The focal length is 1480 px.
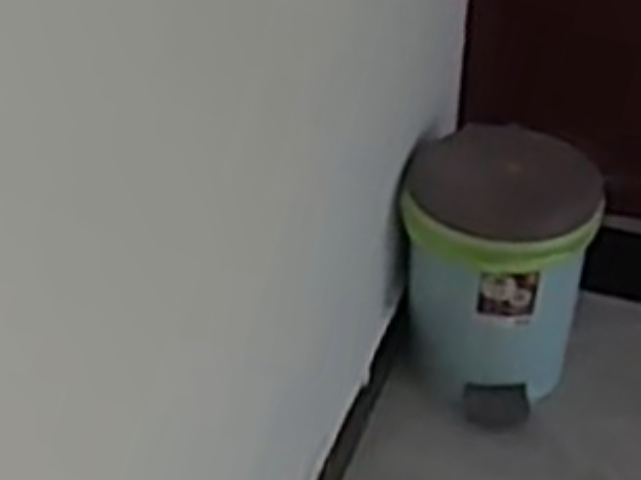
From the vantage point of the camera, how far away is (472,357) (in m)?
1.93

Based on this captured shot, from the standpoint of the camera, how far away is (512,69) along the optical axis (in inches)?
83.98

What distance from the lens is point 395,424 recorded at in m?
1.92

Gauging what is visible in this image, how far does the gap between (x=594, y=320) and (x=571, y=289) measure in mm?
230

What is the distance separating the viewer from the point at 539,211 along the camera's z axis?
1.89 m

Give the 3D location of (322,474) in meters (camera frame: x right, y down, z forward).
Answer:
(0.003, 0.282, 1.787)

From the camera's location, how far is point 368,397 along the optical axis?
6.280 ft

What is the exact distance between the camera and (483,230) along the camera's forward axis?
75.01 inches

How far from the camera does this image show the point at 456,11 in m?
2.08

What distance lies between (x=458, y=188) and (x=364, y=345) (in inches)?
9.38

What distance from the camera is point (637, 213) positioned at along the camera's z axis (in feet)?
7.17

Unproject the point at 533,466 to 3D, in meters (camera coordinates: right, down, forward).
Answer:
(0.282, 0.301, 1.941)

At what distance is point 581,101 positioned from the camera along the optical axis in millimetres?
2141

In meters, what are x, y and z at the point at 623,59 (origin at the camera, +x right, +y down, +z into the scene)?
(0.437, -0.262, 2.110)
